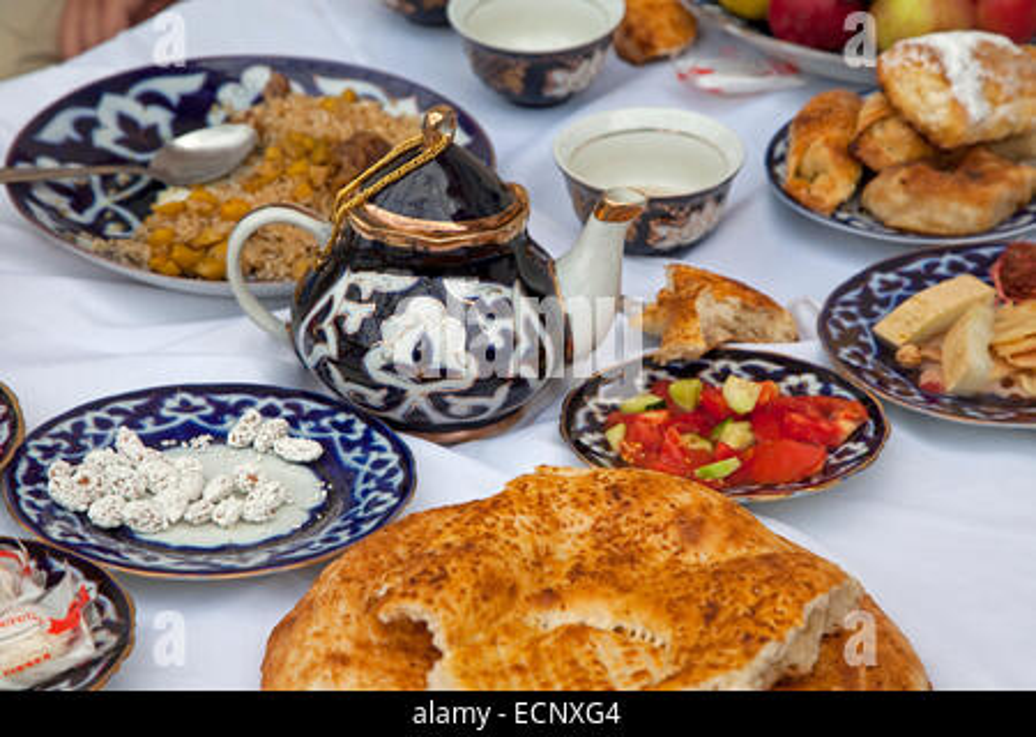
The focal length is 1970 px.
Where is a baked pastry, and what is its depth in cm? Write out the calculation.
Location: (567, 597)
Edge pixels: (272, 634), (857, 583)
Span in the image = sqrt((857 - 272)**2 + (634 - 583)**2) = 587 px
Actual span ~ 25.7 cm
Depth = focal length * actual span / span in the image = 1970 * 25.7 / 587 = 86.3 cm
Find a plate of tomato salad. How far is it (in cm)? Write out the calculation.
Location: (728, 422)
Edge pixels: (562, 411), (887, 434)
Span in the image = sqrt((887 - 562)**2 + (434 - 411)**2) = 326 px
Actual span ~ 17.2 cm
Depth = focal length * actual span / span in the image = 1970 * 17.2 / 326 = 103.9 cm
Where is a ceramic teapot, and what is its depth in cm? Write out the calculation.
Location: (440, 291)
Edge pixels: (233, 286), (620, 291)
Span in the image = sqrt((620 - 233)**2 + (291 - 286)**2) = 387 px
Actual span ~ 20.1 cm
Depth = focal length * actual span / span in the image = 1970 * 20.1 / 387 = 102.3 cm
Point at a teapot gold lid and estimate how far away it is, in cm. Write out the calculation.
Location: (431, 194)
Edge pixels: (339, 192), (528, 199)
Span in the image = sqrt((528 - 339)**2 + (199 - 192)**2) = 189 px
Actual span ~ 9.7 cm
Depth = focal length * actual span / span in the image = 1970 * 9.7 / 189 = 101.1 cm
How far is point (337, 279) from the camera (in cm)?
103.3
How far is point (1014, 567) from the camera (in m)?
0.981
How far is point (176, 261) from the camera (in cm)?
116.1
